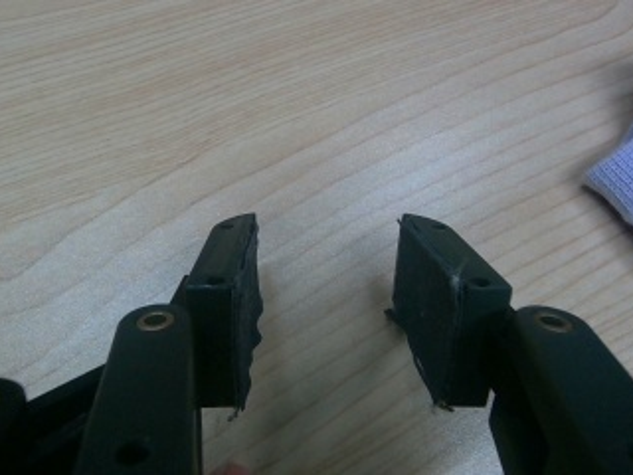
The spot at [450, 76] sits 5.7 inches from the camera.
The estimated depth of the spot at [82, 317] from the camera is 4.2 inches.
The spot at [333, 240] sits 4.7 inches from the camera.
Looking through the camera, the spot at [550, 250] is about 4.7 inches away.
Looking through the camera, the spot at [521, 196] is about 5.0 inches away.
